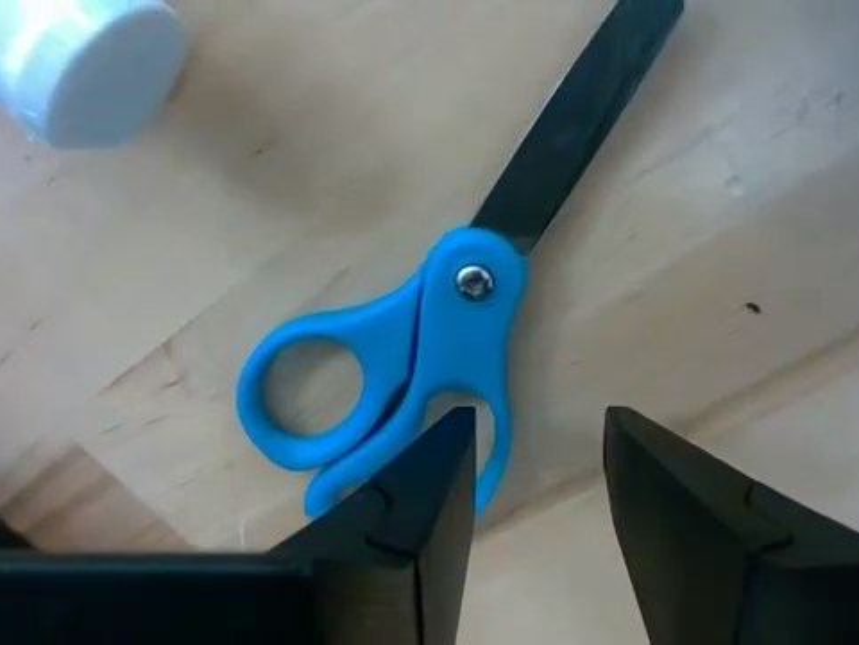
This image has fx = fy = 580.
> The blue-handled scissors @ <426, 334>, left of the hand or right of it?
left
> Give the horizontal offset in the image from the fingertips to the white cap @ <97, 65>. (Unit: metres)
0.064 m left
